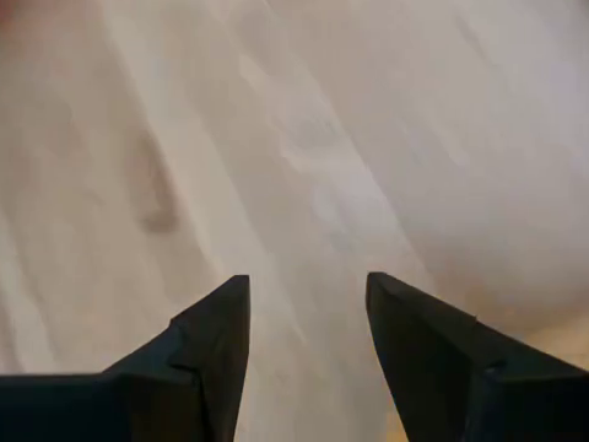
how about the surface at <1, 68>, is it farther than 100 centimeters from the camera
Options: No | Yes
No
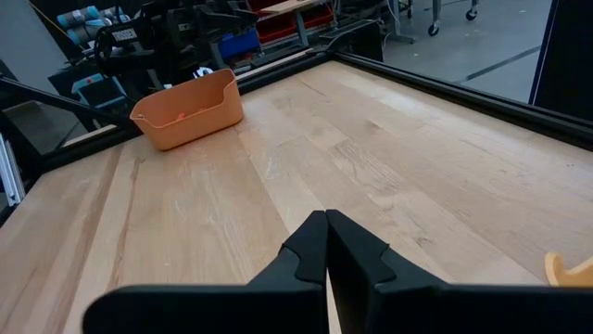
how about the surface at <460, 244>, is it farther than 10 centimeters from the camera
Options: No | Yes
Yes
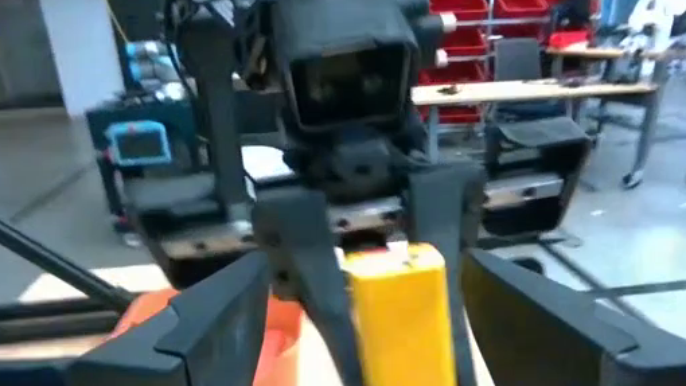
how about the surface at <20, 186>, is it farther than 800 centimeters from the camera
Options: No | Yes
No
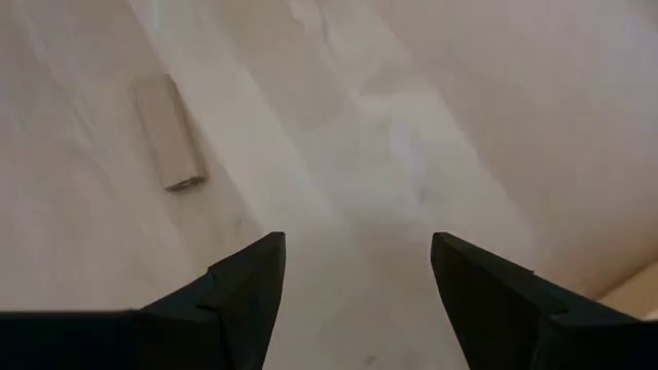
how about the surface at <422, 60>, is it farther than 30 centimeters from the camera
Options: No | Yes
No
